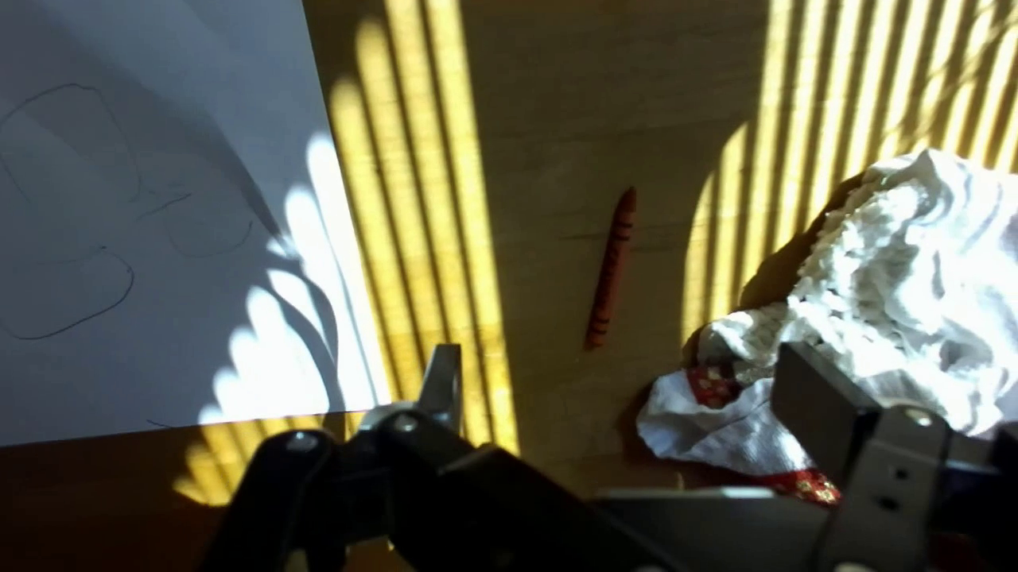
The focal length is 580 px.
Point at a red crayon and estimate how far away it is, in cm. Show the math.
Pixel: (611, 271)
Endpoints: (593, 349), (631, 186)
Span in the image = sqrt((631 - 593)^2 + (349 - 186)^2) = 167 px
True span: about 8.8 cm
Depth = focal length * true span / span in the image = 580 * 8.8 / 167 = 30.6 cm
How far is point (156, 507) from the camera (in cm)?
33.8
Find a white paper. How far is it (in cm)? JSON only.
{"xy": [159, 183], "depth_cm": 25.5}
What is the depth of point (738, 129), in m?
0.264
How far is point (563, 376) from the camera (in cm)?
31.8
